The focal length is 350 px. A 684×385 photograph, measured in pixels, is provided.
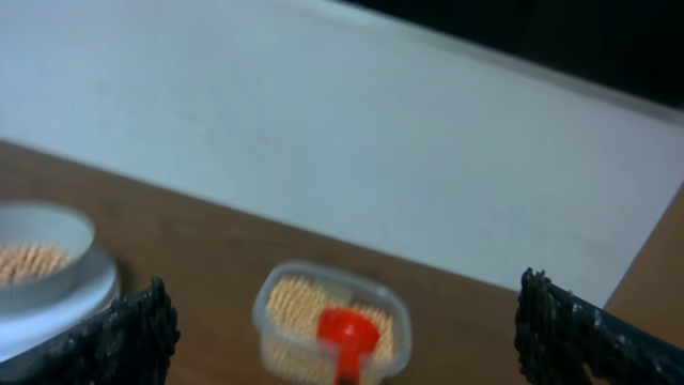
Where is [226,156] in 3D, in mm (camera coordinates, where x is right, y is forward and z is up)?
(-192, 593, 58)

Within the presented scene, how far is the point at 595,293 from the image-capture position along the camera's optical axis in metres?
0.642

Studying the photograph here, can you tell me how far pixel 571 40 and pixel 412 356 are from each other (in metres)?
0.496

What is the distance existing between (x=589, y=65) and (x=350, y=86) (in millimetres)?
358

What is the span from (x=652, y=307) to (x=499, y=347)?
324mm

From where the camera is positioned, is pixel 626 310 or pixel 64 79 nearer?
pixel 64 79

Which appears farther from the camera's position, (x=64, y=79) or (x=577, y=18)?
(x=64, y=79)

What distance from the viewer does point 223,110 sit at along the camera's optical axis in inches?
22.15

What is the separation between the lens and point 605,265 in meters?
0.621

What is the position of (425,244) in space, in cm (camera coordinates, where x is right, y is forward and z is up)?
(15.9, 63.1, -9.7)

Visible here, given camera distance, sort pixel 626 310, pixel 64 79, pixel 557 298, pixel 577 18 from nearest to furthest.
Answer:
pixel 557 298 < pixel 577 18 < pixel 64 79 < pixel 626 310

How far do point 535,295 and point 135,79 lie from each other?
2.079 ft

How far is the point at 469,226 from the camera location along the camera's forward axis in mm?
611

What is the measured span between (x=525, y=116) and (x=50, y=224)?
2.077 feet

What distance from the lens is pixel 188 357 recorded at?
34.5cm

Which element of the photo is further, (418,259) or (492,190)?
(418,259)

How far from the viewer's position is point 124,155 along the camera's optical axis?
1.986 feet

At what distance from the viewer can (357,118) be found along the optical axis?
55.4 centimetres

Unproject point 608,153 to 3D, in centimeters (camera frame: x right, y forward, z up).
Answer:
(43.5, 55.3, 6.0)

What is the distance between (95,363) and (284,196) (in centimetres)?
55.2

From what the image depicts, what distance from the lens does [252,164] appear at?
59.5cm

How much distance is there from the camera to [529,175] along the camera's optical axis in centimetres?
57.3

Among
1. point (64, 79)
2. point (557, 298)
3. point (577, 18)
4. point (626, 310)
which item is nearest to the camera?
point (557, 298)
